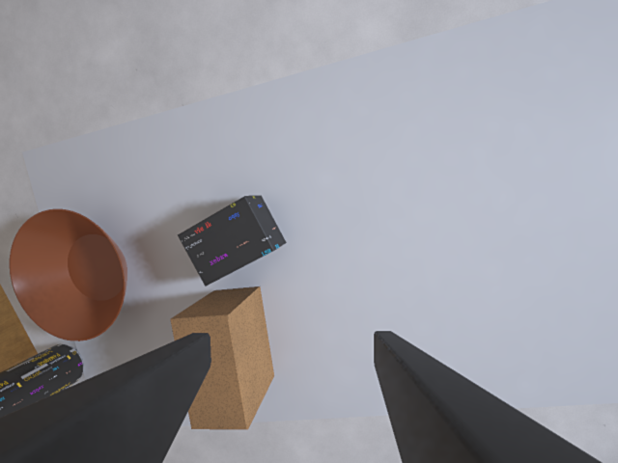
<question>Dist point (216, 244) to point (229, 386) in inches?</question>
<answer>5 inches.</answer>
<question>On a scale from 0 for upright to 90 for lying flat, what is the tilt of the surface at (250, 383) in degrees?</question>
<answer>0 degrees.</answer>
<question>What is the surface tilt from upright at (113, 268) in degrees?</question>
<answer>90 degrees.</answer>
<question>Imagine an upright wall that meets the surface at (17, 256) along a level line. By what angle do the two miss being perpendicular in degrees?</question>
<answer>56 degrees.</answer>
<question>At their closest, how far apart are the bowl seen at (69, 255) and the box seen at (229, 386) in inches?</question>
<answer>3 inches.</answer>
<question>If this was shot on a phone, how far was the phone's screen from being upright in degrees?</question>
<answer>77 degrees.</answer>
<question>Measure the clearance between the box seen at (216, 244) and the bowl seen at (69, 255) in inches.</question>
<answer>3 inches.</answer>
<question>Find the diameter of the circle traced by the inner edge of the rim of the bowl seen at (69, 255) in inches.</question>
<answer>5 inches.</answer>
